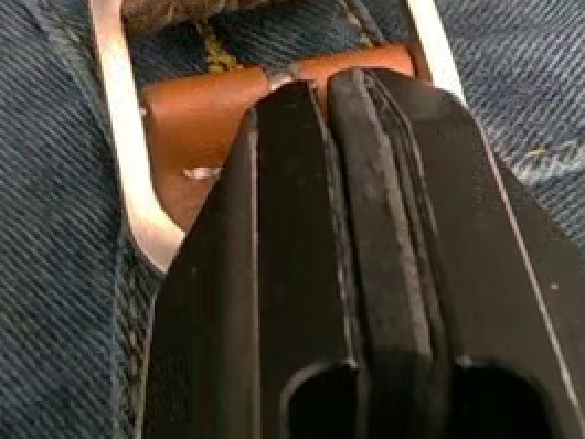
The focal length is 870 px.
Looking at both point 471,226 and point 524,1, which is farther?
point 524,1

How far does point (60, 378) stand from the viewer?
9.7 centimetres

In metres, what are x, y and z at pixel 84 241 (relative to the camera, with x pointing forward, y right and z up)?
(0.103, -0.024, -0.002)

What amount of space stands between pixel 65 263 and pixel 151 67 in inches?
0.99

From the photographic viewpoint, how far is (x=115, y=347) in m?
0.098

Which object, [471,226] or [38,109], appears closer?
[471,226]

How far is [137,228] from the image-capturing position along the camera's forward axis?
0.089 metres

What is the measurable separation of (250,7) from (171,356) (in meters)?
0.056

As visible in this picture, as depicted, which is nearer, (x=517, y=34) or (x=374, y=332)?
(x=374, y=332)

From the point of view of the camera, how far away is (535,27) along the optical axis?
0.112 meters

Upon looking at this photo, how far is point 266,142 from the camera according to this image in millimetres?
75

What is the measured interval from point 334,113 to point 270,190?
1.1cm

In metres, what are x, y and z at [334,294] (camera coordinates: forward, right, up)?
(0.061, 0.003, -0.005)

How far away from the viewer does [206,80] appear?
0.302 ft

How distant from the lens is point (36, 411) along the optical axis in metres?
0.096

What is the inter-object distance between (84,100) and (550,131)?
5.7cm

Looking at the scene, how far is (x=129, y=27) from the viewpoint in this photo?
0.319ft

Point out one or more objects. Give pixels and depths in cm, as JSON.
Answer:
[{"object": "silver buckle", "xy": [115, 118], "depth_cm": 9.1}]
